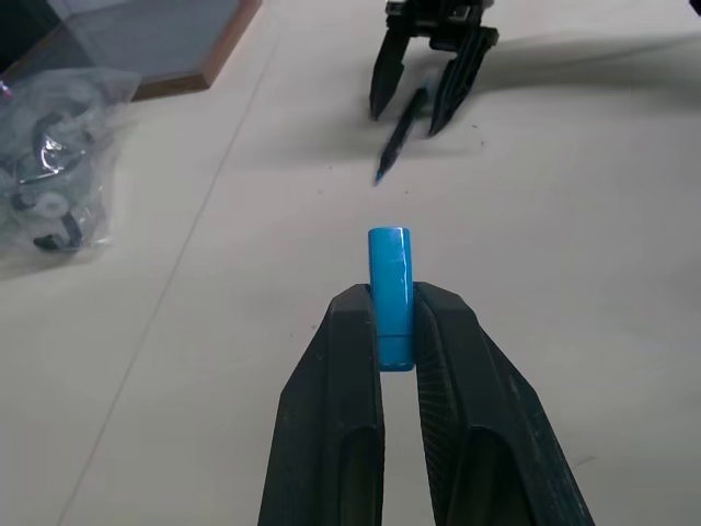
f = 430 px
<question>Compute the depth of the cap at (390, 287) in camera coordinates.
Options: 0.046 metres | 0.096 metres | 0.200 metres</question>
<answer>0.096 metres</answer>
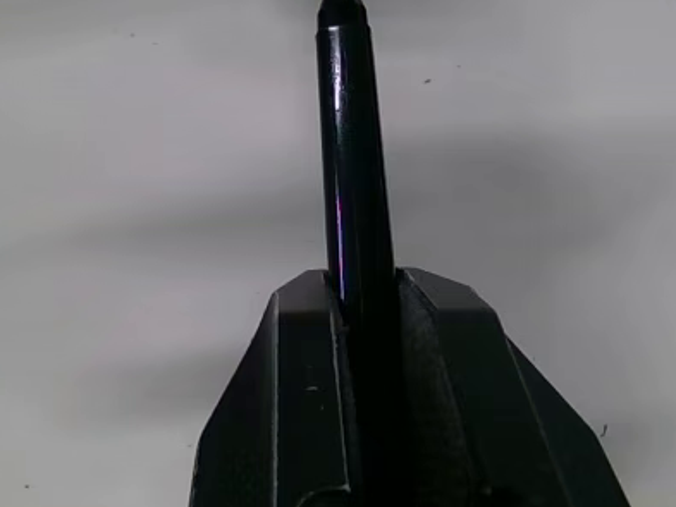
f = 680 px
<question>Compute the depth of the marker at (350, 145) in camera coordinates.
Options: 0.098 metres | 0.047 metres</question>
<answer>0.098 metres</answer>
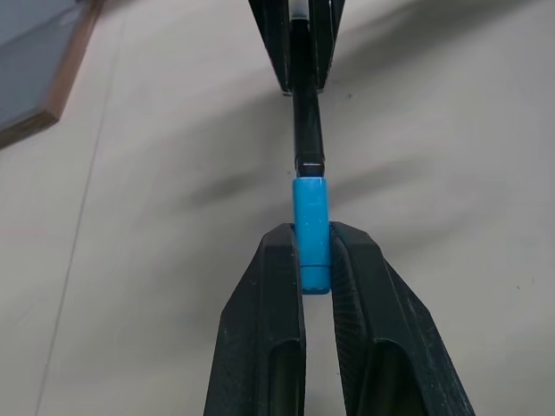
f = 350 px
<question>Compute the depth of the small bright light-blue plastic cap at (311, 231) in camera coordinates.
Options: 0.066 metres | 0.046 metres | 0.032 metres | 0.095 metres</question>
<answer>0.095 metres</answer>
